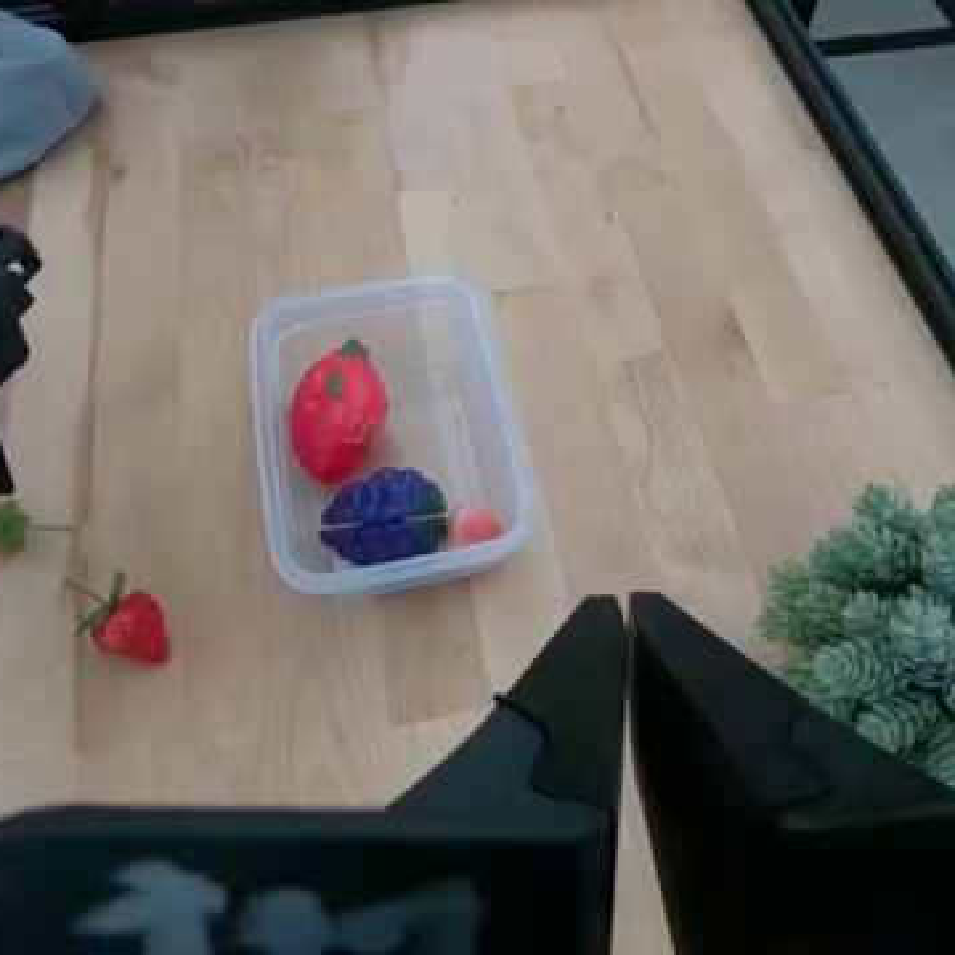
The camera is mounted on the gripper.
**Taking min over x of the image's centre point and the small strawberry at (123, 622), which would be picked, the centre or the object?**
the object

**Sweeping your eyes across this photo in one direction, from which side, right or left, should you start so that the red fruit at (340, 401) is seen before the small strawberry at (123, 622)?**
right

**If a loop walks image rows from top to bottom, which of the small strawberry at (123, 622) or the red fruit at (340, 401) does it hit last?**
the small strawberry

